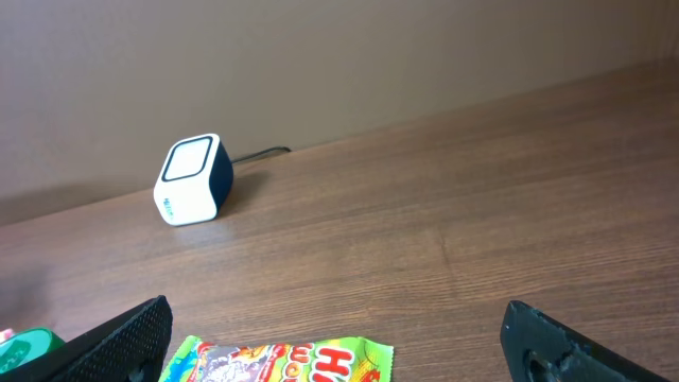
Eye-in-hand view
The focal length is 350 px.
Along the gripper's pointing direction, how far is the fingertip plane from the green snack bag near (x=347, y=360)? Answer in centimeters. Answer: 9.4 cm.
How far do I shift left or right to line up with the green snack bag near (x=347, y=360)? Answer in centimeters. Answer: 0.7 cm right.
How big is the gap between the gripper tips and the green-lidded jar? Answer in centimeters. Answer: 26.8 cm.
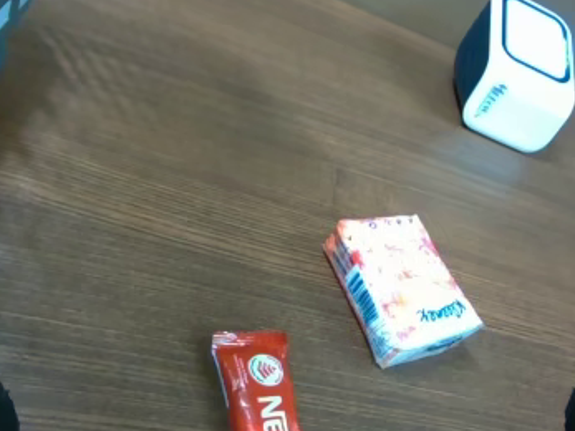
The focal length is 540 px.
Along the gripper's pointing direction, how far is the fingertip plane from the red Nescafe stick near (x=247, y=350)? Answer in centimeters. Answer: 10.5 cm.
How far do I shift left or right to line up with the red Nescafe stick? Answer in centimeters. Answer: 1.9 cm left.
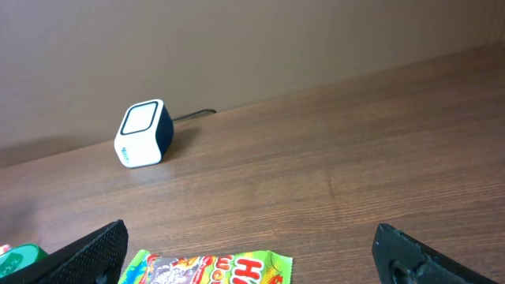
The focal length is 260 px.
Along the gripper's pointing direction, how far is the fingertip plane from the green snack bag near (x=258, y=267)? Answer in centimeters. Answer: 9.4 cm.
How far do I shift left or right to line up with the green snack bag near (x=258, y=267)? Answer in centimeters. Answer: 0.7 cm right.
